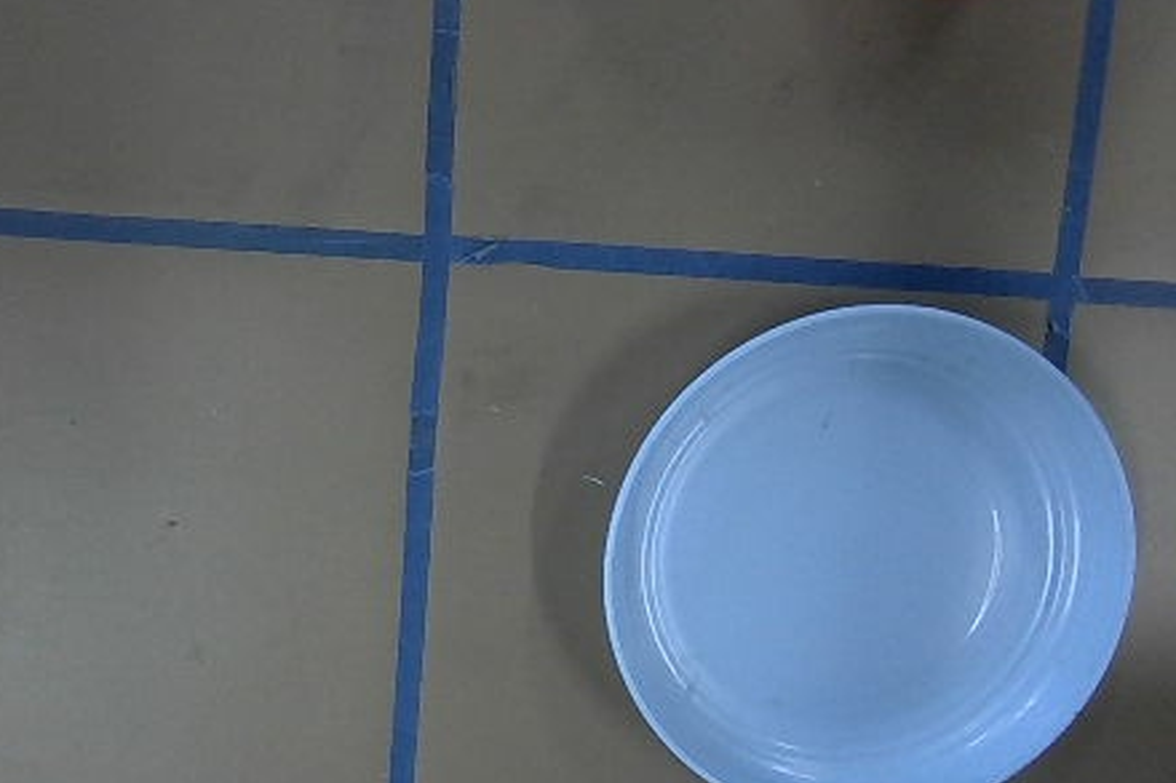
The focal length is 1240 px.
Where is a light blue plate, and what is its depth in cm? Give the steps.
Position in the image: (872, 565)
Edges: (605, 566), (1134, 566)
Span in pixels = 1134 - 605 = 529 px
True span ≈ 20.0 cm
Distance = focal length · true span / span in pixels = 1240 · 20.0 / 529 = 46.9 cm
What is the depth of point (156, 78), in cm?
44.7
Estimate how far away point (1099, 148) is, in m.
0.46
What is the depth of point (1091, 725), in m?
0.50
